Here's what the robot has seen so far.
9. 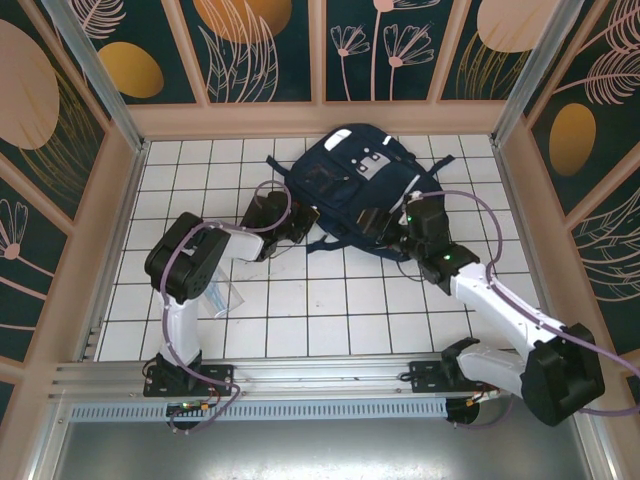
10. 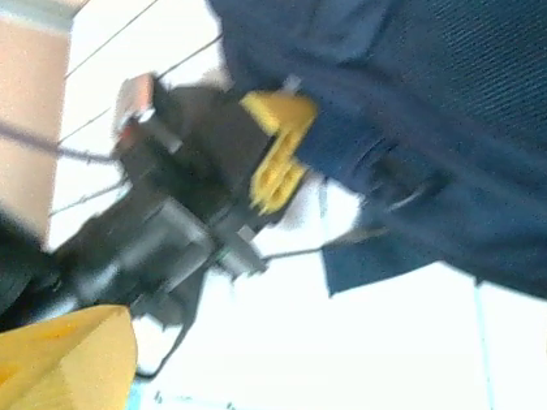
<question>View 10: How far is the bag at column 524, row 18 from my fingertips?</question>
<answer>144 mm</answer>
